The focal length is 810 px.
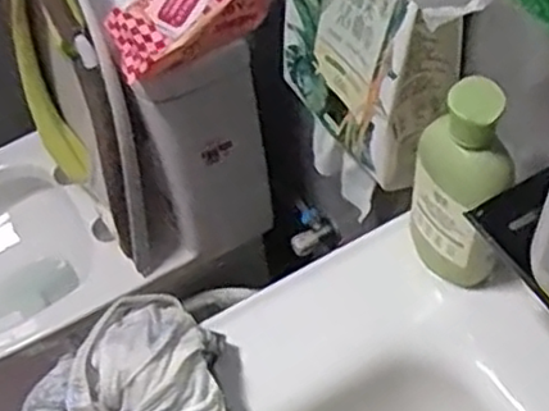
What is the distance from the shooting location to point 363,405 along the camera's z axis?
71.0cm

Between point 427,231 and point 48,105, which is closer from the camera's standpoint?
point 427,231

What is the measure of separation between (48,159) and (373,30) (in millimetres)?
815

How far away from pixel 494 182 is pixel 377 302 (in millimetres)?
176

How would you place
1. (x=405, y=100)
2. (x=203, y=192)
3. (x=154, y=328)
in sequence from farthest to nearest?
(x=203, y=192)
(x=405, y=100)
(x=154, y=328)

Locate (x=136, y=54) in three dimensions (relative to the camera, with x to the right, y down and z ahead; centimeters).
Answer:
(-15.2, -16.8, 93.0)

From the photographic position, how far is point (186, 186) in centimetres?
112.3

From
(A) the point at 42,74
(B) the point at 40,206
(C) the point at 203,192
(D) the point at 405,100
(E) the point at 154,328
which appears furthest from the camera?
(B) the point at 40,206

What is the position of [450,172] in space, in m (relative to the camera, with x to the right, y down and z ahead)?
(0.138, -0.026, 0.625)

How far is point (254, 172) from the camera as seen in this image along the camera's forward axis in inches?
45.60

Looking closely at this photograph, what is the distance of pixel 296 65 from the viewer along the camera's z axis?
818 millimetres

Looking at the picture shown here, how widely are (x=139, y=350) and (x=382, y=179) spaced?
288mm

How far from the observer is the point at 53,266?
1487 millimetres

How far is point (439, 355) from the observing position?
71.3 centimetres

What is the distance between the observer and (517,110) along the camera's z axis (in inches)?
26.55

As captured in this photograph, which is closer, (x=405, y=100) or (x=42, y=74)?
(x=405, y=100)

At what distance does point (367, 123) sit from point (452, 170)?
0.14 m

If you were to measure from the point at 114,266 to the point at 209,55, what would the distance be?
1.221 ft

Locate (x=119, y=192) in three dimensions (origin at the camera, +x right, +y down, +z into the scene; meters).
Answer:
(-0.208, -0.016, 1.122)

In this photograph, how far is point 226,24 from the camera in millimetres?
945

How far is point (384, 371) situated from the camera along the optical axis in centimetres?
70.8

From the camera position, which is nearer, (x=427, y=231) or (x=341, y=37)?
(x=427, y=231)

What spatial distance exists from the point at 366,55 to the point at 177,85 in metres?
0.32
